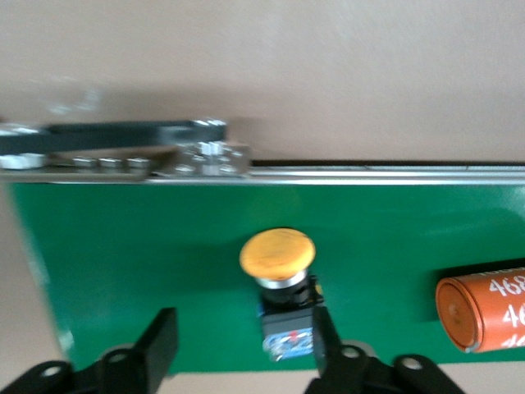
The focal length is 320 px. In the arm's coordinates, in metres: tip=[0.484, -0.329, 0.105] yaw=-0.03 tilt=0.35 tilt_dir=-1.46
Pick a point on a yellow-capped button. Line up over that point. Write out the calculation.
Yellow-capped button: at (279, 254)
Where the gripper would land: (245, 273)
Gap right in the picture ~ 0.020 m
Gap up in the picture ~ 0.020 m
Picture right, in the arm's axes = (cos(yaw), sin(yaw)) = (cos(-0.03), sin(-0.03)) = (1.000, -0.030)
Picture up, in the arm's axes = (-sin(yaw), cos(yaw)) = (0.030, 1.000)
Move = gap right * picture right + gap up * picture up = 0.020 * (1.000, -0.030) + 0.020 * (0.030, 1.000) = (0.021, 0.019) m
Target = tip + move = (0.484, -0.329) + (0.021, 0.019) = (0.505, -0.310) m
Length of the move = sqrt(0.021**2 + 0.019**2) = 0.028 m
Lined up already (within 0.02 m)? 0.028 >= 0.02, so no
